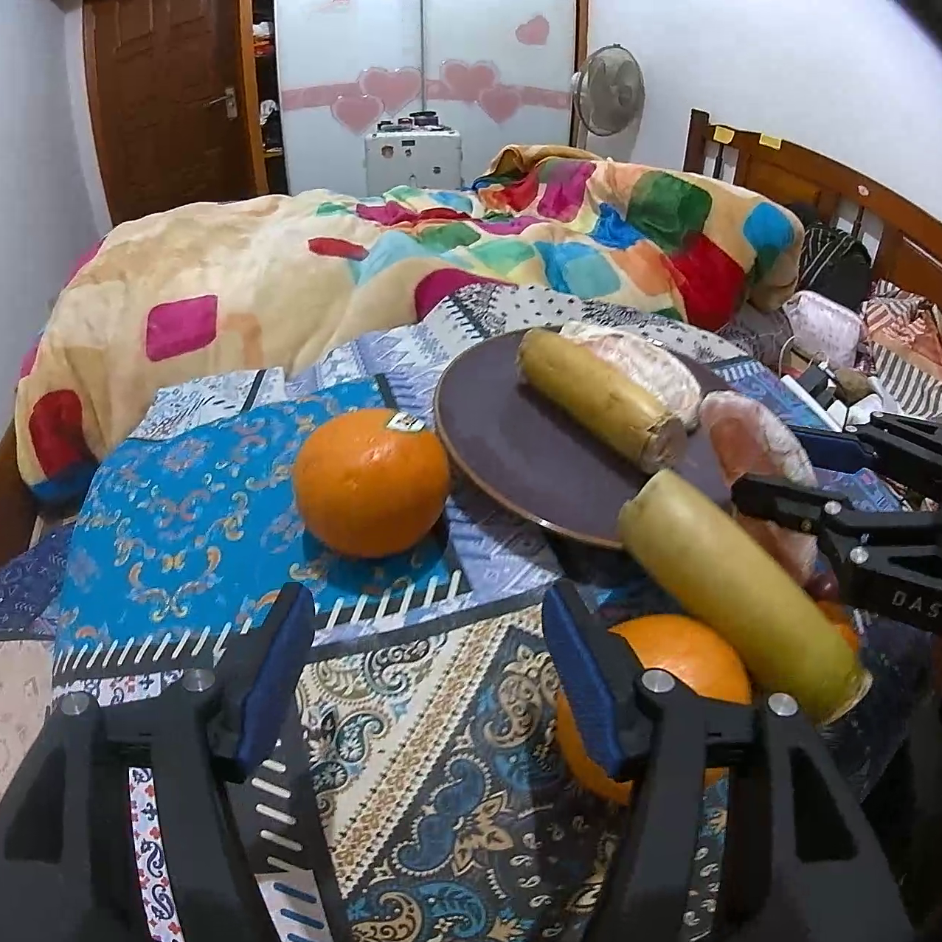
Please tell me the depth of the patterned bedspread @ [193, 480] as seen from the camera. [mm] Maybe 232 millimetres.
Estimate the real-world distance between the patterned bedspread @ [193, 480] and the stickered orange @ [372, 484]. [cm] 13.1 centimetres or so.
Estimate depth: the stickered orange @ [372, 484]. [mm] That's 165 millimetres.
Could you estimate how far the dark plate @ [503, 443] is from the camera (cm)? Estimated at 23.3 centimetres.
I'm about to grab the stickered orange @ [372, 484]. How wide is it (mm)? About 62 millimetres.
